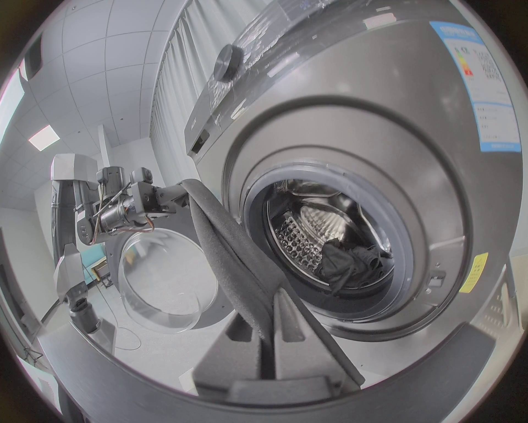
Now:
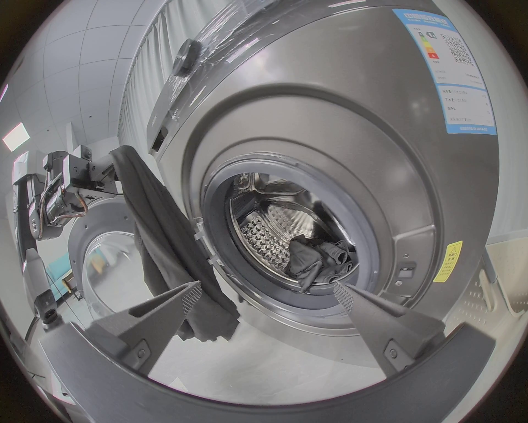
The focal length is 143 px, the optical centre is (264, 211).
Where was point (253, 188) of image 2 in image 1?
[286, 189]
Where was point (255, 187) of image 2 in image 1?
[289, 188]
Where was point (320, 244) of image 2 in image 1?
[353, 249]
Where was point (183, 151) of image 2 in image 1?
[225, 155]
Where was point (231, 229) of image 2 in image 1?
[267, 230]
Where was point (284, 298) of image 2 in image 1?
[316, 301]
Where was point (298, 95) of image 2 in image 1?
[344, 106]
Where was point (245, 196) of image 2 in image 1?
[279, 197]
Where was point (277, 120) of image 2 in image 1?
[323, 129]
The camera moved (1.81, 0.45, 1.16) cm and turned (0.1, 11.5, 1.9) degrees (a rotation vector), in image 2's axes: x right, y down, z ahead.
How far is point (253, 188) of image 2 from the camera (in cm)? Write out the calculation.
Match in image 1: (286, 189)
Lens distortion: small
Corrected for the turn = (286, 189) rotated by (-0.1, -11.5, -1.9) degrees = (256, 189)
Disparity in x = 256 - 253 = 3 px, too small to triangulate
Estimated depth ~ 57.8 cm
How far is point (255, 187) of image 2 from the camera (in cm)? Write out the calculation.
Match in image 1: (289, 188)
Lens distortion: small
Corrected for the turn = (289, 188) rotated by (-0.1, -11.5, -1.9) degrees = (259, 188)
Disparity in x = 259 - 255 = 4 px, too small to triangulate
Estimated depth ~ 57.6 cm
